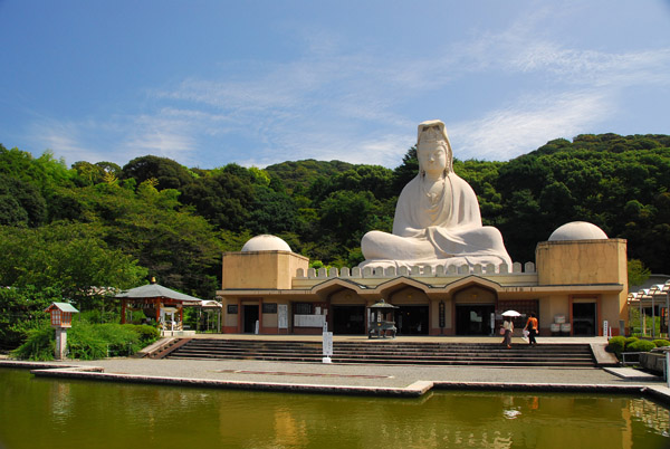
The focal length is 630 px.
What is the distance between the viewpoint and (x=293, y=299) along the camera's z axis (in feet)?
91.2

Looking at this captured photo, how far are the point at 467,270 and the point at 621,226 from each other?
2241 cm

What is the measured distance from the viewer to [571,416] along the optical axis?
10836 mm

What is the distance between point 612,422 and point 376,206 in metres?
42.4

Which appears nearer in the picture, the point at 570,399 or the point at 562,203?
the point at 570,399

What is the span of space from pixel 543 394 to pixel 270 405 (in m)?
5.63

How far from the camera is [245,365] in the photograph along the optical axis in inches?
733

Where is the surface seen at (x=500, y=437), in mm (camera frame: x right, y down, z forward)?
(2423, 3109, 9258)

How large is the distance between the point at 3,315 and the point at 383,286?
14.0 m

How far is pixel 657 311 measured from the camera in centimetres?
3891

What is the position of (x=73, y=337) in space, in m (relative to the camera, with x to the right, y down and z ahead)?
(-8.48, 3.67, 20.52)

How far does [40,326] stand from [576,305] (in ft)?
64.1

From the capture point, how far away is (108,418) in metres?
10.7

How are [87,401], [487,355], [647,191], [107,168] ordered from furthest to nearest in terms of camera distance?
[107,168], [647,191], [487,355], [87,401]

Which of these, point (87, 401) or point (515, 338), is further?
point (515, 338)

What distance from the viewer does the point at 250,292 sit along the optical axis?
1075 inches

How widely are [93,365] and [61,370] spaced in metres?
1.73

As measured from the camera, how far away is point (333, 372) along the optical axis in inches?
658

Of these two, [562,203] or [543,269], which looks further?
[562,203]

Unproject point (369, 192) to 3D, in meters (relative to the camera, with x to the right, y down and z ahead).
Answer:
(2.96, -2.76, 54.97)

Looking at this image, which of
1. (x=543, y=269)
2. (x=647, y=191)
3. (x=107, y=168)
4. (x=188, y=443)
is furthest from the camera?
(x=107, y=168)

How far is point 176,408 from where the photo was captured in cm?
1162

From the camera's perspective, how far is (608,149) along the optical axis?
5953 cm
